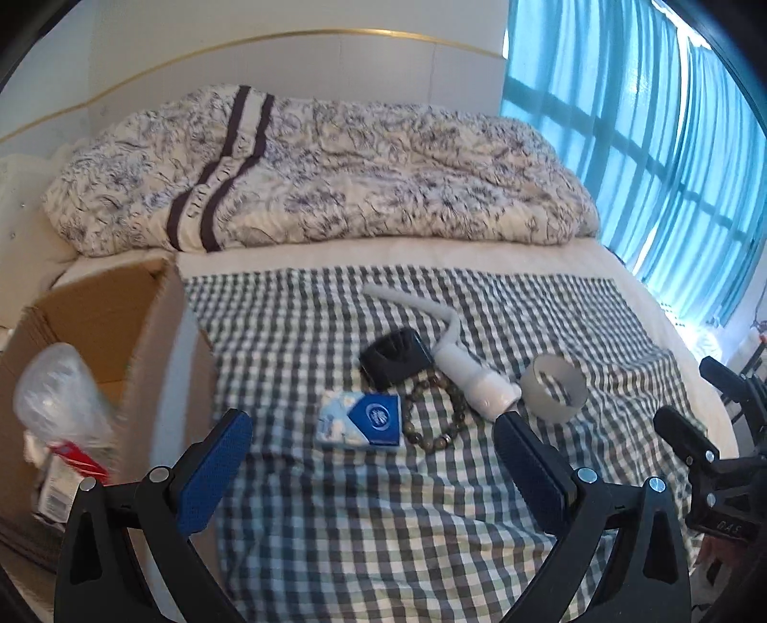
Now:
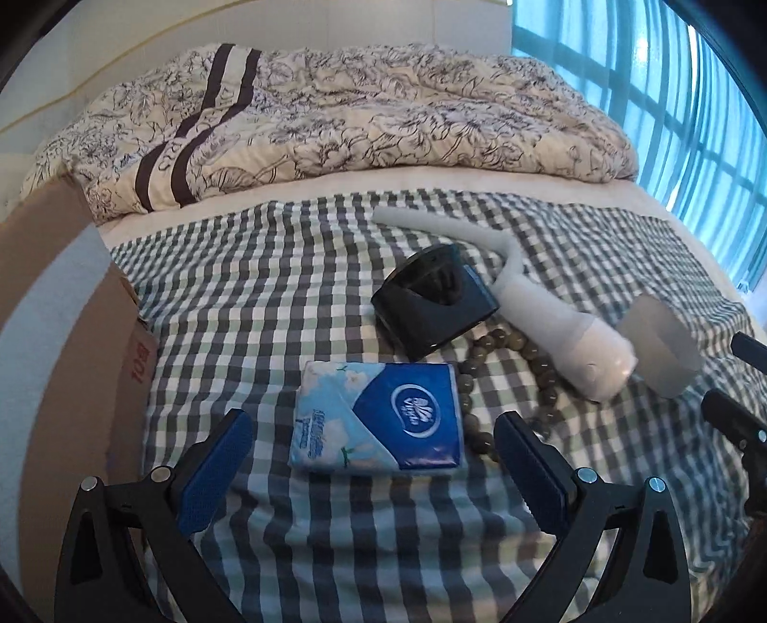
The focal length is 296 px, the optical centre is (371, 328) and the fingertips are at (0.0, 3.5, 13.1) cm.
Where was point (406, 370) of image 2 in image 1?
[375, 397]
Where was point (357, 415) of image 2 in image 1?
[349, 418]
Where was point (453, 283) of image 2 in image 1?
[406, 349]
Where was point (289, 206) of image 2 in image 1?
[301, 274]
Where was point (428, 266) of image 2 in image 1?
[392, 339]
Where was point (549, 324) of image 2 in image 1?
[463, 374]
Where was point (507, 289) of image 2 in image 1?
[441, 351]
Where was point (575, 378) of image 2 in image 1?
[475, 406]
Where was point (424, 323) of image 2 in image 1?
[387, 372]
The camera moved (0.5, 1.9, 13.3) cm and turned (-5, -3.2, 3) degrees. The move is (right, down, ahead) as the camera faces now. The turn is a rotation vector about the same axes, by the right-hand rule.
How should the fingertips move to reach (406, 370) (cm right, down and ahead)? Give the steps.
In image 1: (375, 397)
Lens distortion: small
With the camera's turn undone = (375, 397) rotated by (5, 3.2, -3) degrees = (394, 370)
Disparity in x = 394 - 406 = -12 px
Pixels from centre = 394 - 371 = 23 px
Depth = (focal length * move right - pixels from centre * move ahead) / disparity = (296 * 0.5 - 23 * 13.3) / (-12) = (148 - 305.9) / (-12) = -157.9 / (-12) = 13.2 cm
Right of the camera = (x - centre x) * depth / focal length = (406 - 371) * 13.2 / 296 = 1.6 cm
Down from the camera = (y - centre y) * depth / focal length = (370 - 328) * 13.2 / 296 = 1.9 cm
From the fingertips = (right, down, depth) - fingertips = (1.6, 1.9, 13.2) - (0.0, 3.5, 13.1) = (1.6, -1.6, 0.1) cm
Between the fingers? maybe
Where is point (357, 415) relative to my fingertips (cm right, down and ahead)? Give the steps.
In image 1: (349, 418)
Lens distortion: too large to triangulate
Depth ~ 12.2 cm
Right of the camera = (x - centre x) * depth / focal length = (357 - 371) * 12.2 / 296 = -0.6 cm
Down from the camera = (y - centre y) * depth / focal length = (415 - 328) * 12.2 / 296 = 3.6 cm
From the fingertips = (right, down, depth) - fingertips = (-0.6, 3.6, 12.2) - (0.0, 3.5, 13.1) = (-0.6, 0.1, -0.9) cm
Between the fingers? yes
